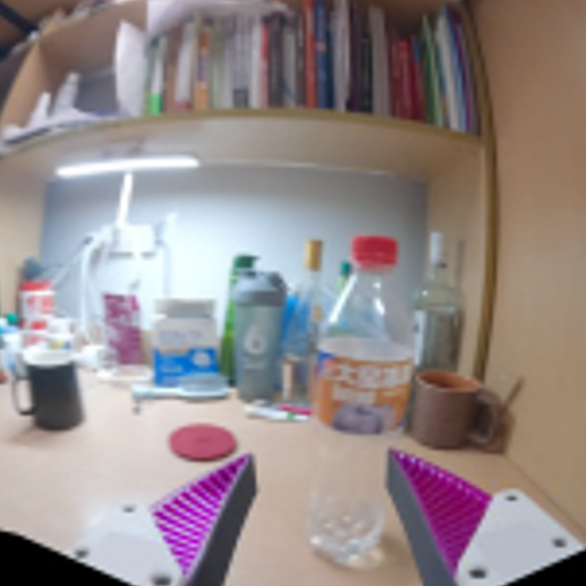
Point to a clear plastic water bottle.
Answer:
[366, 339]

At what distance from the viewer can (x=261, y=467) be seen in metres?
0.366

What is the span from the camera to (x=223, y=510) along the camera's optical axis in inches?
3.67

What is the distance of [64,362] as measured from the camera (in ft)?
1.272

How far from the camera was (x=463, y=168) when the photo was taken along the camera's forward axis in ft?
1.749

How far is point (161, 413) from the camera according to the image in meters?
0.491

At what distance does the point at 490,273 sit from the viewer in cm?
47.2

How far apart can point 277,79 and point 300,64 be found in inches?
2.00

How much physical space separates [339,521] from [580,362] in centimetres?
31.1

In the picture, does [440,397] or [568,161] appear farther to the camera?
[440,397]

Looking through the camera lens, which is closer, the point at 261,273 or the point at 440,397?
the point at 440,397

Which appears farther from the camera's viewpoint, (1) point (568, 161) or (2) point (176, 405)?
(2) point (176, 405)

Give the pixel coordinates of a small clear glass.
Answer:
(347, 537)

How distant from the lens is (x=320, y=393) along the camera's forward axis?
216mm

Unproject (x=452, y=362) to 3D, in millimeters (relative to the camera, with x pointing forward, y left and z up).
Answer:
(548, -282, -121)

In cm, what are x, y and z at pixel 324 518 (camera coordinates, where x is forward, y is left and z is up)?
(22.2, -2.1, -17.4)

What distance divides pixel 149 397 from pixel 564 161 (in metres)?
0.727

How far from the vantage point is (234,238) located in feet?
2.798

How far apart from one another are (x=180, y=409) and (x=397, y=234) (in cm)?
66.8
